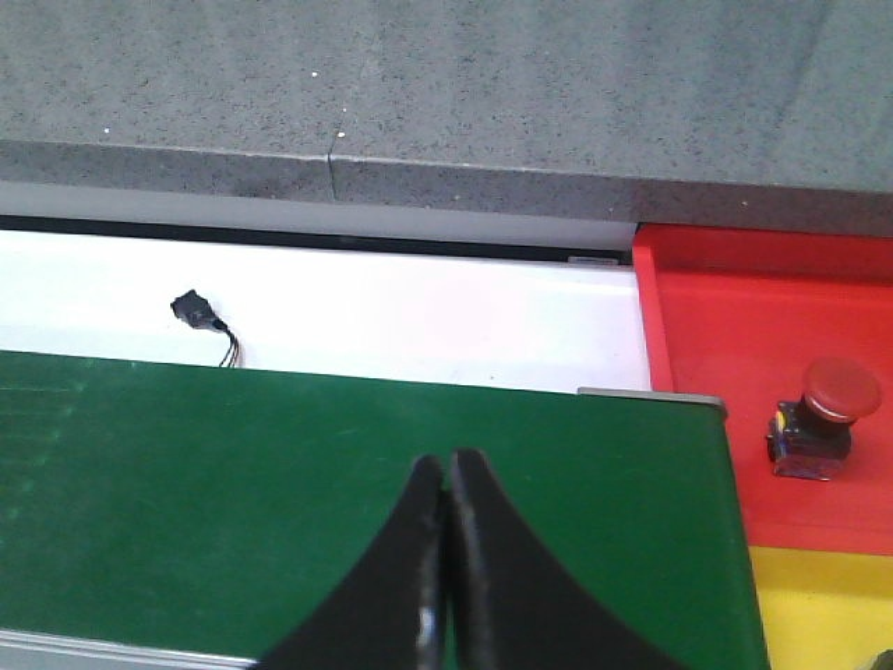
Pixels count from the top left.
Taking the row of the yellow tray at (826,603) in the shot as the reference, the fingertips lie above it.
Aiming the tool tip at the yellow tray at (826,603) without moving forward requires 196 millimeters right and 192 millimeters down.
